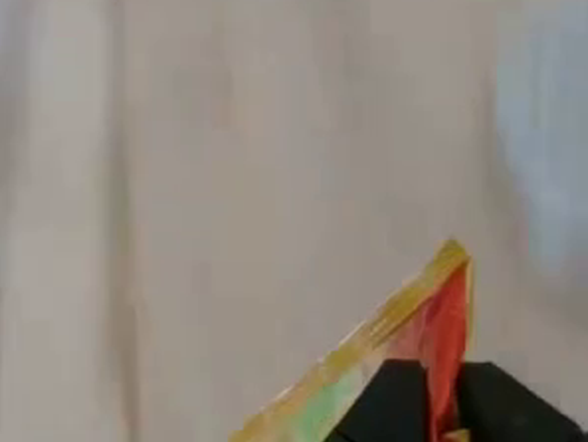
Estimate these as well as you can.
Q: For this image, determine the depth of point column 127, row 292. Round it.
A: I'd say 9 inches.
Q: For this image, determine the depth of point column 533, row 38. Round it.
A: I'd say 9 inches.
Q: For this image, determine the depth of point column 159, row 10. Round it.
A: I'd say 12 inches.
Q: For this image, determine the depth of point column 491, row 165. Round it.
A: I'd say 8 inches.
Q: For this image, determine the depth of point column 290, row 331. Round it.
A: I'd say 7 inches.
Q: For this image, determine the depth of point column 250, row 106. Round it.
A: I'd say 10 inches.
